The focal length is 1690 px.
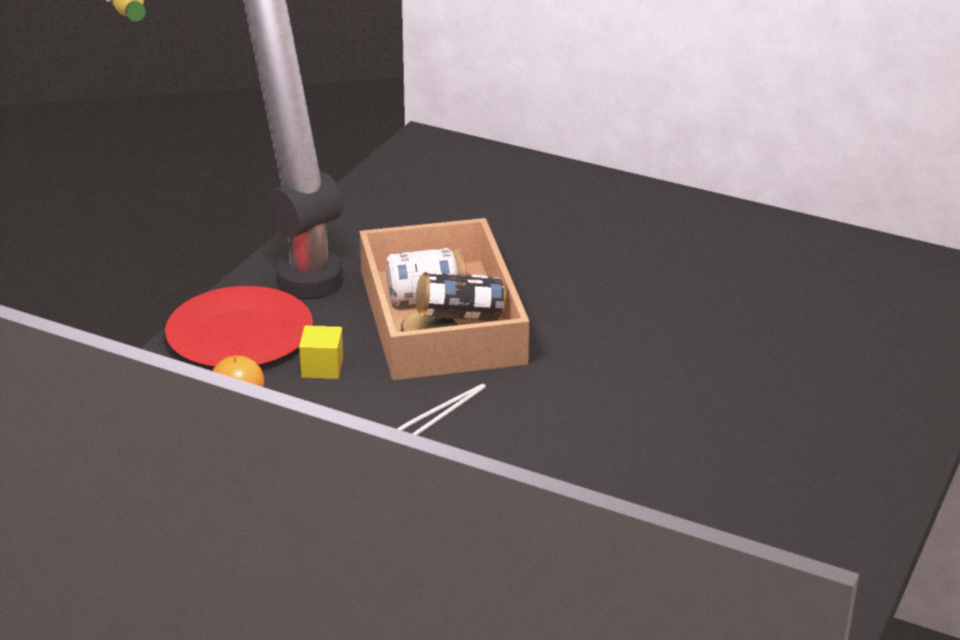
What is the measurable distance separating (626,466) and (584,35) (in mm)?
899

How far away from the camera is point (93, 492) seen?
2.066m

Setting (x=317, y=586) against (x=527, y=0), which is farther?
(x=527, y=0)

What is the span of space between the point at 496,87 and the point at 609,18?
27.0cm

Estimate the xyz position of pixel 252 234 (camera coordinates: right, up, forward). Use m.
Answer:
(-0.584, 0.219, 4.349)

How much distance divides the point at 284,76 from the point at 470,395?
1.766 ft

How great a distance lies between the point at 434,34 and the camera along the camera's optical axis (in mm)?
2997

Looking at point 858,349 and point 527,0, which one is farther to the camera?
point 527,0

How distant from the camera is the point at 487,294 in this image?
246.9 cm

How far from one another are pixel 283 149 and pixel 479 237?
1.170 ft

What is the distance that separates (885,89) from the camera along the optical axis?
2660mm

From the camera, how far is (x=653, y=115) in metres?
2.876

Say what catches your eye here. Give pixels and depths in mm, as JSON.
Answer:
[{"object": "can", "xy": [460, 296], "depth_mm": 2456}, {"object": "jar", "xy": [414, 266], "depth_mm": 2545}]

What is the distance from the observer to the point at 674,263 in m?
2.700

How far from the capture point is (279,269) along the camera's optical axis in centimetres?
261.5

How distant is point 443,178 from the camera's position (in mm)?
2932

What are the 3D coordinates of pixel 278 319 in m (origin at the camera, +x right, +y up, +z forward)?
(-0.303, 0.001, 2.552)

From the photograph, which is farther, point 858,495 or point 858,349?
point 858,349
